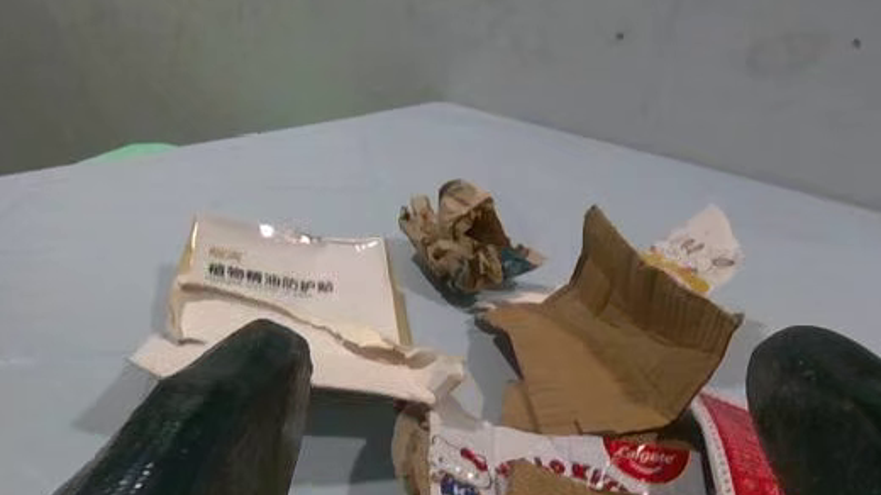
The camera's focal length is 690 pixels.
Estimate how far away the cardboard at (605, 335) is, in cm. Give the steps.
True size ≈ 8.4 cm
Edges: (536, 426), (657, 268)
Apparent size = √((657 − 536)² + (426 − 268)²) = 199 px
Distance = focal length × true size / apparent size = 690 × 8.4 / 199 = 29.1 cm
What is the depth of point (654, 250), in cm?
37.9
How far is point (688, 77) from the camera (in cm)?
83.8
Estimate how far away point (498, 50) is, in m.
0.875
